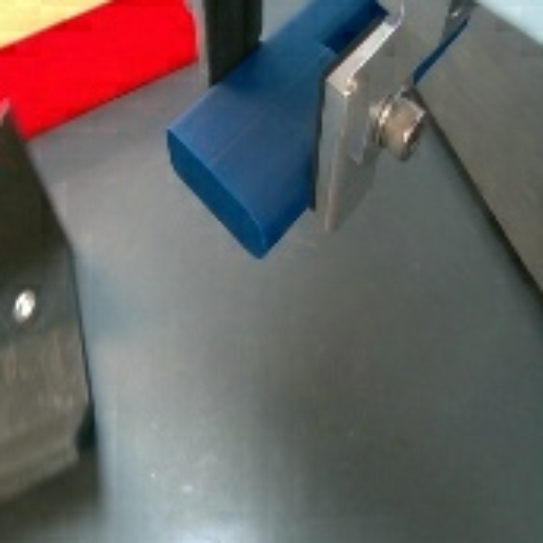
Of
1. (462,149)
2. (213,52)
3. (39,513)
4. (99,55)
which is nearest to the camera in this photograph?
(213,52)

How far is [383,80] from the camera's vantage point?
0.107 m

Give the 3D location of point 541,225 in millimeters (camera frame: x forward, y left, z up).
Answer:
(230, -125, 16)

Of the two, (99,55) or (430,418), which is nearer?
(430,418)

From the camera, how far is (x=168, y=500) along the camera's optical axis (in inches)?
8.03

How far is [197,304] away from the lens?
24.2 centimetres

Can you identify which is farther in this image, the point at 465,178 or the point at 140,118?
the point at 140,118

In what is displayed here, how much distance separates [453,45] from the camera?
27.2 cm

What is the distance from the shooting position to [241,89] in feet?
0.454

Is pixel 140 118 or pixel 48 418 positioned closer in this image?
pixel 48 418

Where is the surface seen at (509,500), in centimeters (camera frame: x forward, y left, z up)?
(19.9, -9.4, -6.7)

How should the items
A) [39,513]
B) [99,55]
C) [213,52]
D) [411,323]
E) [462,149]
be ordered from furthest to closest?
[99,55] > [462,149] > [411,323] > [39,513] > [213,52]

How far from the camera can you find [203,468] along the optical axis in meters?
0.209

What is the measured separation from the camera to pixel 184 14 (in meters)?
0.294

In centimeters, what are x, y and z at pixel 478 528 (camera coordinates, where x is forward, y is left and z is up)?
(19.6, -8.0, -7.4)

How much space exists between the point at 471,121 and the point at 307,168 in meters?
0.168

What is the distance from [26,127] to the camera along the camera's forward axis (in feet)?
0.948

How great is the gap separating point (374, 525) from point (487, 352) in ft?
0.261

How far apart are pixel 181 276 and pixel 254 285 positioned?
3.7cm

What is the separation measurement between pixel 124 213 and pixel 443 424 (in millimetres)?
178

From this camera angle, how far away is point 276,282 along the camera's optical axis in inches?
9.66

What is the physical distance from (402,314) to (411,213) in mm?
47

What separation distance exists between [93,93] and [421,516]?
0.249 metres
